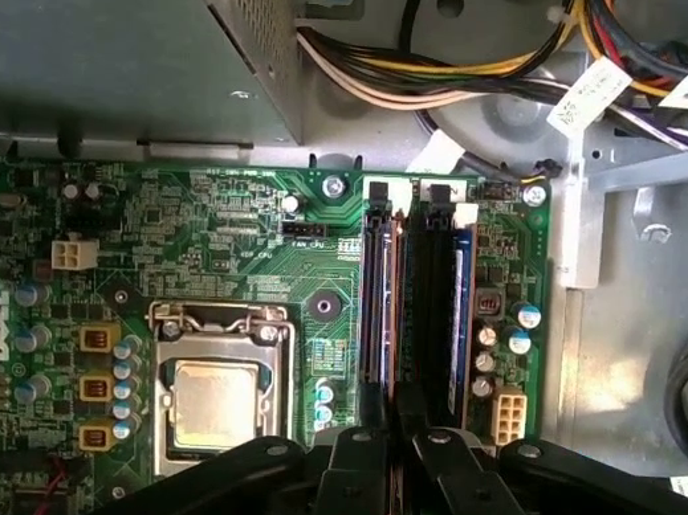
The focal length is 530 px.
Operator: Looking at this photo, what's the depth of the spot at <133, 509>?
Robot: Around 8.6 cm.
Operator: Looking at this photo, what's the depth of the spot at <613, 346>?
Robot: Around 20.8 cm.
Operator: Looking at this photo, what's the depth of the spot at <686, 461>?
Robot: Around 20.8 cm.
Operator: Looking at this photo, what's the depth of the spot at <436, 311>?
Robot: Around 16.5 cm.
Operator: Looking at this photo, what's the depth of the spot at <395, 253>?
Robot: Around 16.0 cm.
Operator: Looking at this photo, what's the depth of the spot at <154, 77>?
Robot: Around 10.9 cm.
